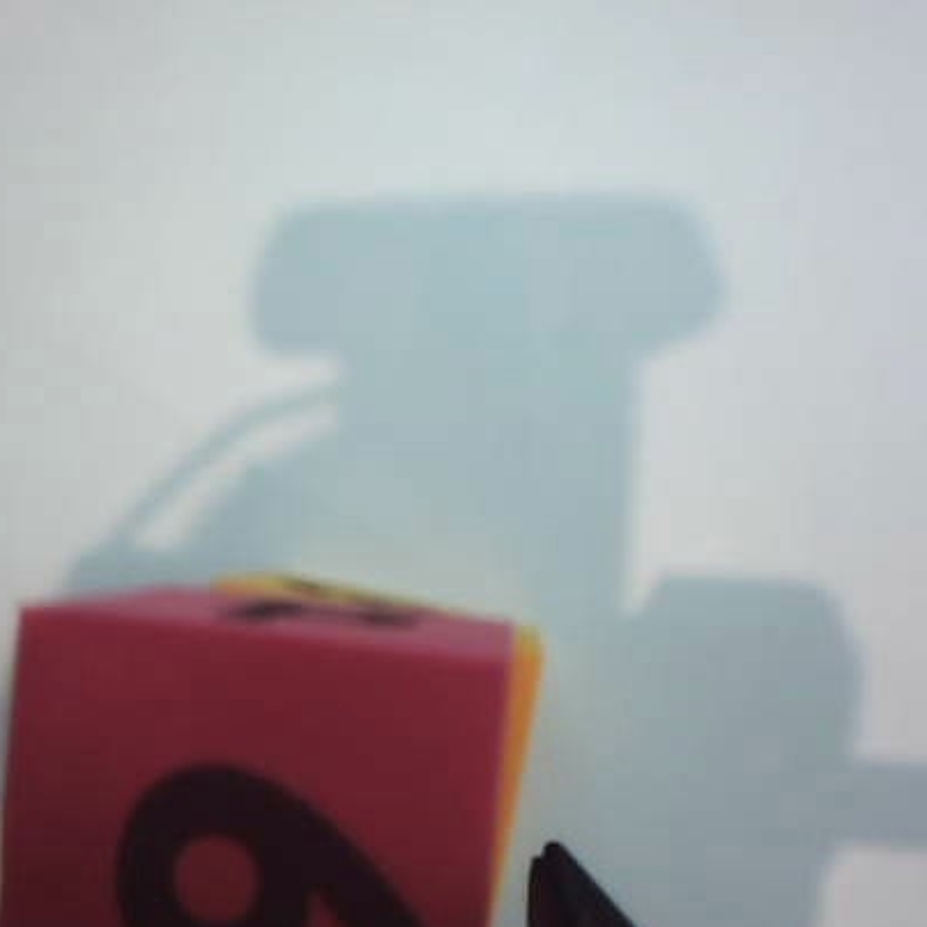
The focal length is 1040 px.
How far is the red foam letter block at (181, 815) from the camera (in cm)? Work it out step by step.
True size ~ 4.6 cm
Opposite edges: (5, 802), (493, 840)
Size in pixels = sqrt((493 - 5)**2 + (840 - 802)**2) = 489 px
Distance = focal length * true size / size in pixels = 1040 * 4.6 / 489 = 9.8 cm
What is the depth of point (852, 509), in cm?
18.1
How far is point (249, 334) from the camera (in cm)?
20.2
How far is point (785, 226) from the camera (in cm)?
18.4
